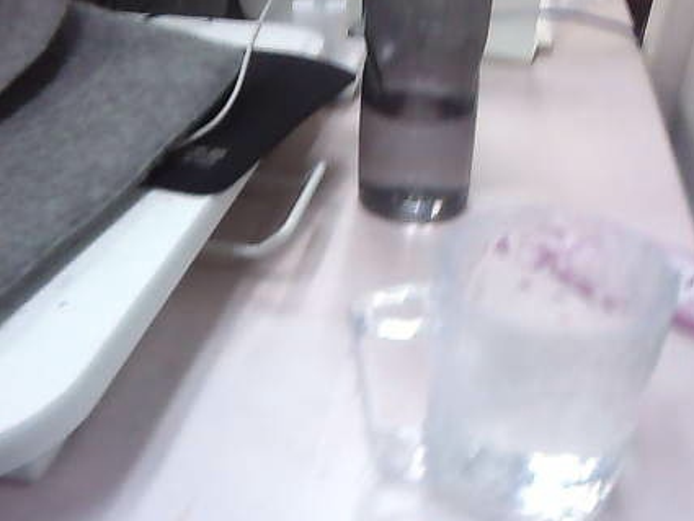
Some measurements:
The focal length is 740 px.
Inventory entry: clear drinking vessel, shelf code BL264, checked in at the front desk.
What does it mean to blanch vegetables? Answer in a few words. Boil briefly, then chill quickly
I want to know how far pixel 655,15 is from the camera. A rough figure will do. About 30 inches
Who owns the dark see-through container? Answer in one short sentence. I can't tell from the photo who owns it.
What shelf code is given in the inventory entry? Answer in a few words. BL264
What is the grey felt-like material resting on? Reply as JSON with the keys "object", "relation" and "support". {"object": "grey felt-like material", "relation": "on", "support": "white raised stand"}
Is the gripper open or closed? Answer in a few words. Can't tell, no gripper visible
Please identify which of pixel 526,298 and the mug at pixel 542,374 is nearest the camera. The mug at pixel 542,374
